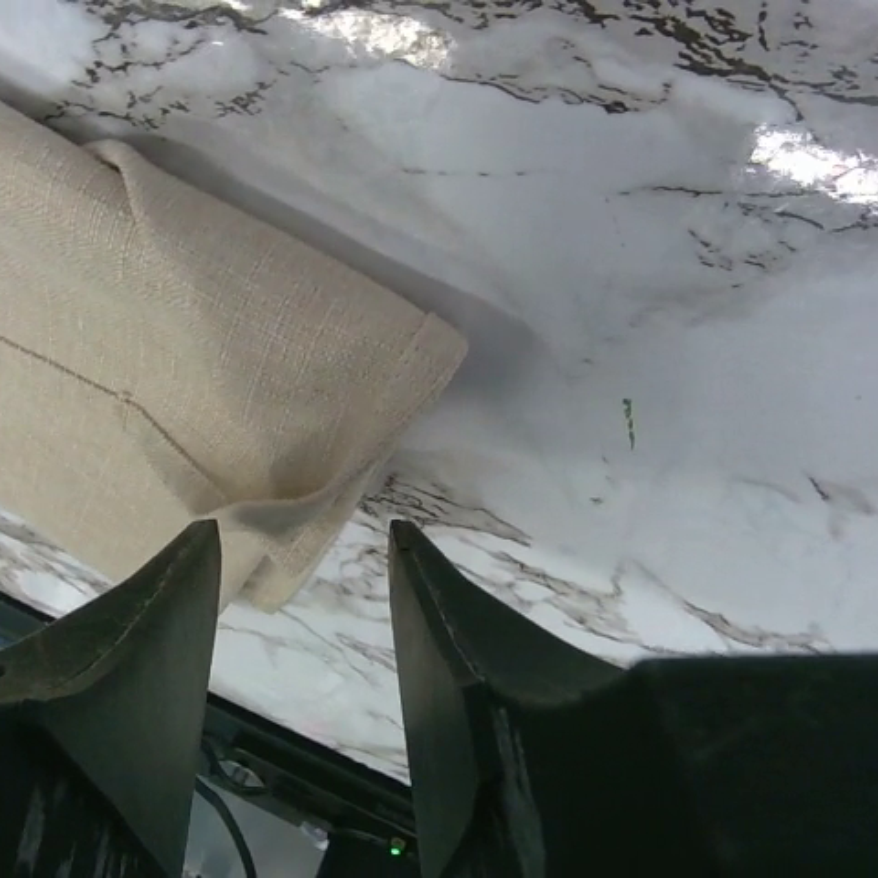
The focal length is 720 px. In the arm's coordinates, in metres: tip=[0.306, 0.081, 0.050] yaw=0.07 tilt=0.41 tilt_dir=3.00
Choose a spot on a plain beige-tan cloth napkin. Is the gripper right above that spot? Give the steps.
Plain beige-tan cloth napkin: at (101, 348)
Where the gripper would land: (320, 505)
Gap right in the picture ≈ -0.069 m
Gap up in the picture ≈ 0.009 m
Picture right, in the arm's axes = (cos(yaw), sin(yaw)) = (cos(0.07), sin(0.07)) = (0.998, 0.070)
Picture up, in the arm's axes = (-sin(yaw), cos(yaw)) = (-0.070, 0.998)
Move = gap right × picture right + gap up × picture up = -0.069 × (0.998, 0.070) + 0.009 × (-0.070, 0.998) = (-0.069, 0.004) m
Target = tip + move = (0.306, 0.081) + (-0.069, 0.004) = (0.237, 0.085) m
Distance to move = √((-0.069)² + 0.004²) = 0.069 m
Lined up (within 0.02 m)? 0.069 ≥ 0.02, so no
